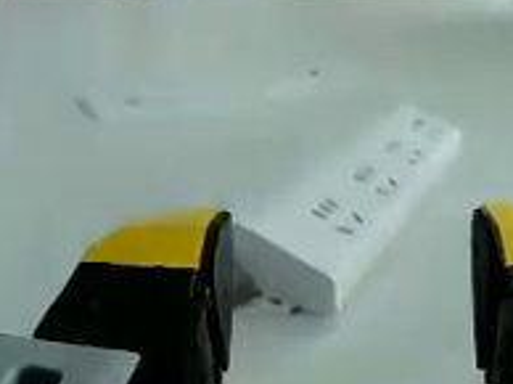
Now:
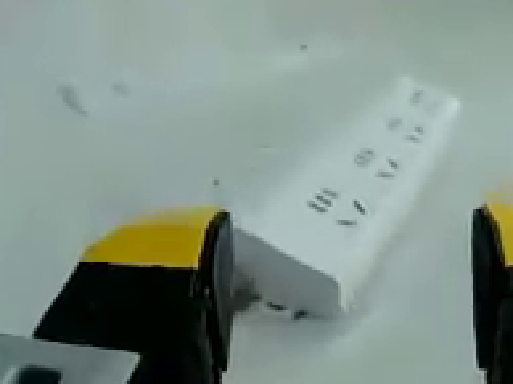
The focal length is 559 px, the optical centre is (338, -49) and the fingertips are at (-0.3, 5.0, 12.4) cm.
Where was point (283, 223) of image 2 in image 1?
[283, 226]
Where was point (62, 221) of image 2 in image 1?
[67, 220]
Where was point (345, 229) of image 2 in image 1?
[343, 235]
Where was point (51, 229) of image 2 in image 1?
[64, 223]
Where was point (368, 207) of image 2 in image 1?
[366, 219]
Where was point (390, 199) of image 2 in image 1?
[387, 214]
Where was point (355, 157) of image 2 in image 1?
[356, 173]
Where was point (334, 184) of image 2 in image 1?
[335, 195]
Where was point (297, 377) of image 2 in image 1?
[294, 374]
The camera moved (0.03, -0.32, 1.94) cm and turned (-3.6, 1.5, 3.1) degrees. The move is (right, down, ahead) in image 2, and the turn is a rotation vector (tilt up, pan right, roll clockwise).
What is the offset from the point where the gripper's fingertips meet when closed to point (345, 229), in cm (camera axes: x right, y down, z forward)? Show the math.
Match in image 1: (343, 235)
Lens distortion: too large to triangulate
Depth by eye ≈ 20.3 cm
Right of the camera ≈ 0.2 cm
Down from the camera ≈ 11.0 cm
Offset = (right, down, depth) - fingertips = (0.2, 11.0, 20.3) - (-0.3, 5.0, 12.4) = (0.5, 6.0, 7.9) cm
Would closing now pinch that exact spot? no
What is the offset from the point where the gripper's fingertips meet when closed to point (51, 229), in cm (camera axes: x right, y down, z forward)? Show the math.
Match in image 1: (64, 223)
Lens distortion: large, but it has little effect on this depth
Corrected for the turn = (64, 223) rotated by (3.6, -1.5, -3.1) degrees = (68, 198)
Parallax in y = 198 - 229 = -31 px
Pixels from centre = 198 - (-49) = 247 px
Depth = (focal length * move down - pixels from centre * move ahead) / parallax = (559 * (-0.32) - 247 * 1.94) / (-31) = (-178.88 - 479.18) / (-31) = -658.06 / (-31) = 21.2 cm
Right of the camera ≈ -13.4 cm
Down from the camera ≈ 12.9 cm
Offset = (right, down, depth) - fingertips = (-13.4, 12.9, 21.2) - (-0.3, 5.0, 12.4) = (-13.1, 7.9, 8.8) cm
Would closing now pinch that exact spot? no
